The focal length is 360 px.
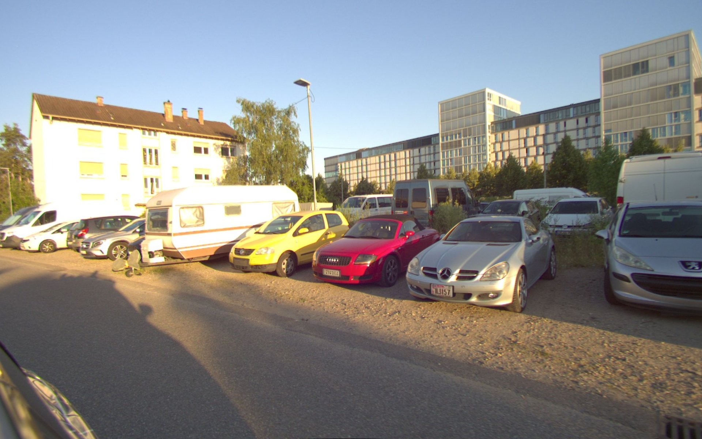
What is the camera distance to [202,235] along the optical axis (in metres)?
10.6

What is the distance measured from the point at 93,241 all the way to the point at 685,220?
1648cm

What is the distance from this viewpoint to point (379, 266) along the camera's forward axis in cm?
698

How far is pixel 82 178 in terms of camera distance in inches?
1252

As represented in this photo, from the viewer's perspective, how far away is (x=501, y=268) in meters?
5.15

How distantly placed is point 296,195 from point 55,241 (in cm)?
1370

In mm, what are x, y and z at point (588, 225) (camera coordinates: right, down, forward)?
(7170, 209, 10753)

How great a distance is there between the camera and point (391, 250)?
7254 millimetres

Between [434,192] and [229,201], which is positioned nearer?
[229,201]

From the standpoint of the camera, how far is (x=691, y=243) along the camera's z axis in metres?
4.68

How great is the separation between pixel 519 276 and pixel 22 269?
15311mm

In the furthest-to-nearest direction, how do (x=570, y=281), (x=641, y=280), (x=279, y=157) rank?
(x=279, y=157)
(x=570, y=281)
(x=641, y=280)

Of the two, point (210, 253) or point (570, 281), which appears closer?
point (570, 281)

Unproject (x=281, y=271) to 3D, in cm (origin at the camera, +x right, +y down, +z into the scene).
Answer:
(-151, 123, 864)

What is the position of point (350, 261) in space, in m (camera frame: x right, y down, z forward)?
(0.09, 0.78, 6.86)

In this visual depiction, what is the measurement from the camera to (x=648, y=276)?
4683 mm

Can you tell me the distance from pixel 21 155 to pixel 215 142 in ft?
175

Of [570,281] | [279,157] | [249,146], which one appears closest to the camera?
[570,281]

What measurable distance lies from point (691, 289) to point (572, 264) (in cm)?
415

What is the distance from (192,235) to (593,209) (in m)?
11.8

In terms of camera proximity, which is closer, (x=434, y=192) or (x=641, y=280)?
(x=641, y=280)

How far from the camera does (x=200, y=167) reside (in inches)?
1539

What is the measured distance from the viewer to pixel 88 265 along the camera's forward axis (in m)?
12.9
